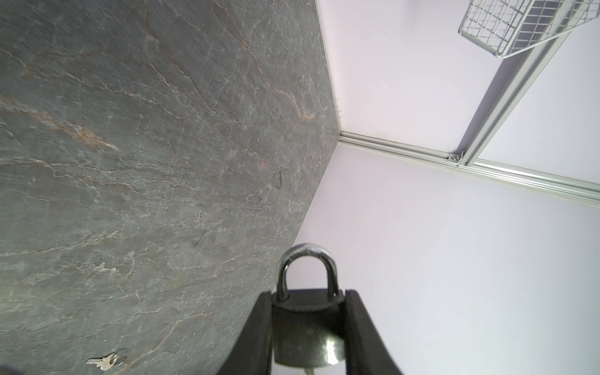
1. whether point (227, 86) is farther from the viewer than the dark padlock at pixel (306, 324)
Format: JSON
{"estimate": true}
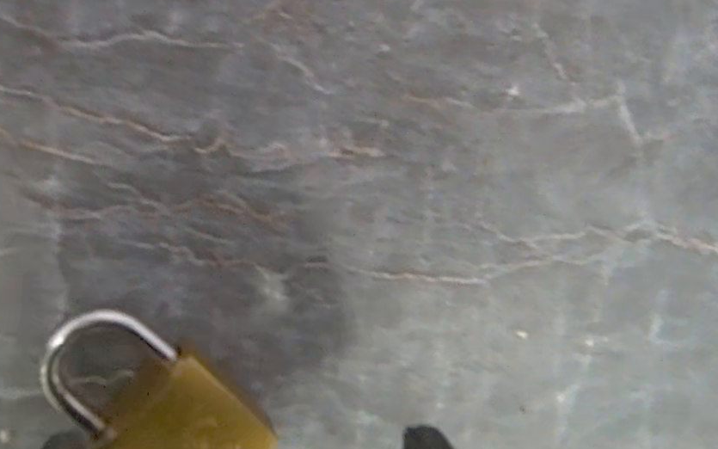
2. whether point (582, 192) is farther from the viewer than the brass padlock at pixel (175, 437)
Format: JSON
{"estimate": true}
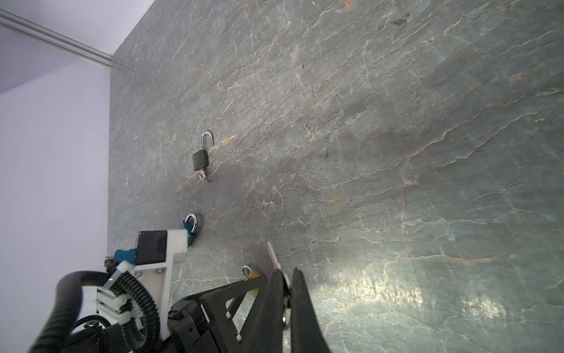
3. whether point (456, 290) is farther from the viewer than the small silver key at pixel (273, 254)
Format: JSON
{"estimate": false}
